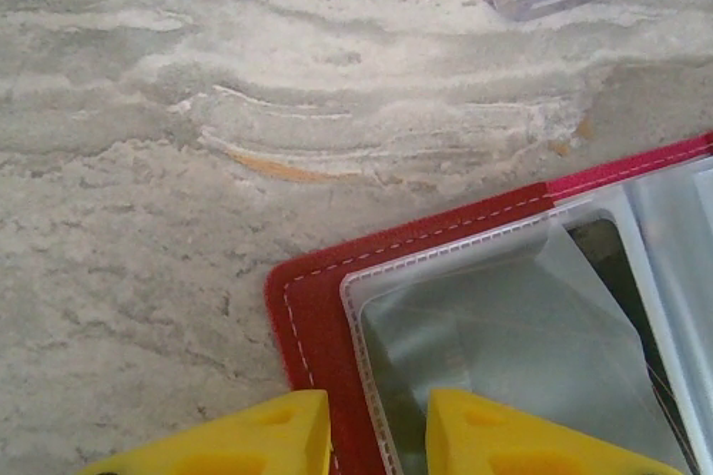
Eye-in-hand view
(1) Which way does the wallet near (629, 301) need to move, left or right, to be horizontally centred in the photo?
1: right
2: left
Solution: 2
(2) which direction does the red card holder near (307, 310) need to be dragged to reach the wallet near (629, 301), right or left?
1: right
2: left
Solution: 1
